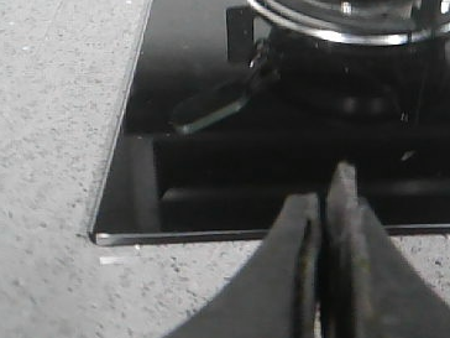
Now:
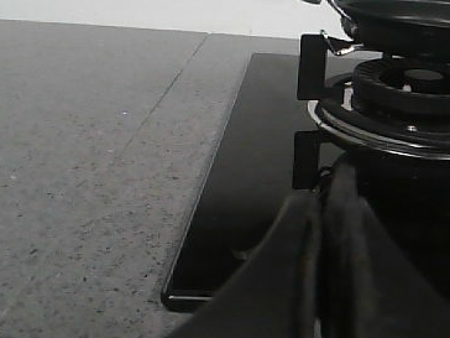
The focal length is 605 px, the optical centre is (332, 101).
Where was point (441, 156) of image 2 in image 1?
[375, 39]
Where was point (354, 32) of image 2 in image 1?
out of view
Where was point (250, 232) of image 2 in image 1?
[178, 147]
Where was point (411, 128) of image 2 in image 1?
[345, 6]
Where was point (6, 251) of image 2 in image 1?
out of view
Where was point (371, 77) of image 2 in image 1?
out of view
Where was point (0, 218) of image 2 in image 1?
out of view
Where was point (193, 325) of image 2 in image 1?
on the gripper
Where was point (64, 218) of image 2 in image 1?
out of view
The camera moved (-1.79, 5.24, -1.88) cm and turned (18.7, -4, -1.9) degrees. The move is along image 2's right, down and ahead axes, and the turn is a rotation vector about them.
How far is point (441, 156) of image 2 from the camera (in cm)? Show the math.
In image 1: (375, 39)
Lens distortion: small
Without the rotation = (375, 39) rotated by (-18.7, 4, 1.9) degrees = (418, 242)
Parallax in y = 242 − 156 = 86 px
Pixels from centre = 242 − 101 = 141 px
Depth = (focal length × move down − pixels from centre × move ahead) / parallax = (605 × 5.24 − 141 × (-1.88)) / 86 = (3170.2 − (-265.08)) / 86 = 3435.28 / 86 = 39.9 cm
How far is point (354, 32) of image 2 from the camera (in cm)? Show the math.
In image 1: out of view, so can't triangulate
Estimated depth ≈ 43.3 cm
